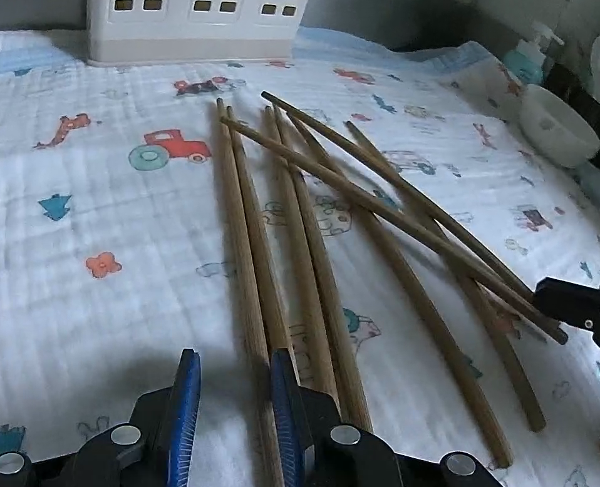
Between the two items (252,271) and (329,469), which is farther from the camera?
(252,271)

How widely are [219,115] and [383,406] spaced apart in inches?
7.47

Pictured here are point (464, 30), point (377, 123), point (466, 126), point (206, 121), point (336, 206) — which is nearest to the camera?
point (336, 206)

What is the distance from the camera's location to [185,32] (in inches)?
10.40

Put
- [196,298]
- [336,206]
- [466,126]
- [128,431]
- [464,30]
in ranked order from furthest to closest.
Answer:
1. [464,30]
2. [466,126]
3. [336,206]
4. [196,298]
5. [128,431]

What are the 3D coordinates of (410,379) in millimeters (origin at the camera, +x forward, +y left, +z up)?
(146, -46, -54)

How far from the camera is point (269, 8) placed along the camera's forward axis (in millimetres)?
286

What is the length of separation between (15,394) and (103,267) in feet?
0.200

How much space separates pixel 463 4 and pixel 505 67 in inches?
6.43

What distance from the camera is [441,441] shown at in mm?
131

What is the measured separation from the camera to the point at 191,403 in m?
0.092

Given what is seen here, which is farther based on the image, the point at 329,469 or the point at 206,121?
the point at 206,121

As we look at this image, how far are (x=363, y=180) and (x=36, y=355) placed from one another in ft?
0.629

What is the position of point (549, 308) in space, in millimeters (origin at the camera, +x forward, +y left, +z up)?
(187, -146, -34)

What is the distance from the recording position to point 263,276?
0.156 metres

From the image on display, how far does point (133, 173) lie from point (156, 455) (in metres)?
0.147

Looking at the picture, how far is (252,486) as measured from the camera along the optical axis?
0.103 metres

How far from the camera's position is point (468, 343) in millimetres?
169

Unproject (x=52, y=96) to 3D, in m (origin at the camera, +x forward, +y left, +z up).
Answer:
(0.208, 0.162, 0.104)

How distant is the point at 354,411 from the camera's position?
0.421 feet

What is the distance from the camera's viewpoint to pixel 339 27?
441 millimetres

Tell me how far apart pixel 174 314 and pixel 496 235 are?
21.2cm

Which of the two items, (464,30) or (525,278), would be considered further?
(464,30)
